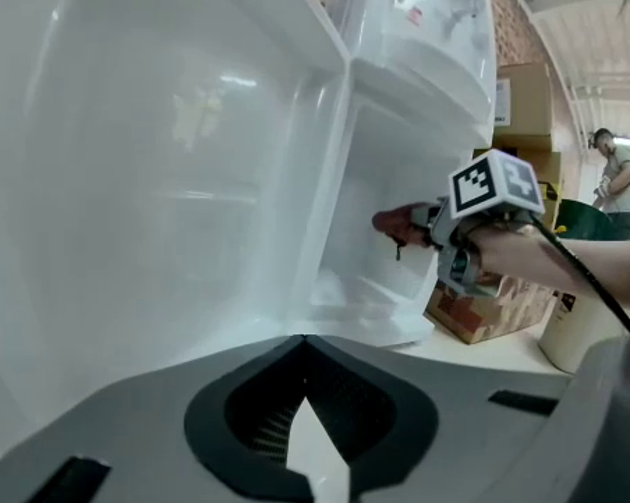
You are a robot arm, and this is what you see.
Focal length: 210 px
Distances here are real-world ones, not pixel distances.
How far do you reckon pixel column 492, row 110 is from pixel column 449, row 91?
129 millimeters
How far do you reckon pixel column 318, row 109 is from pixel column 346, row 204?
277 millimeters
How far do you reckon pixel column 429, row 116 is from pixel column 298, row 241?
275 millimeters
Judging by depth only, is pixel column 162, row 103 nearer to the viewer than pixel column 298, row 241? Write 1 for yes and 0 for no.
1
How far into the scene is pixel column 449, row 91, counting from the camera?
216 millimeters
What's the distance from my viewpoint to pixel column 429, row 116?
259 millimeters
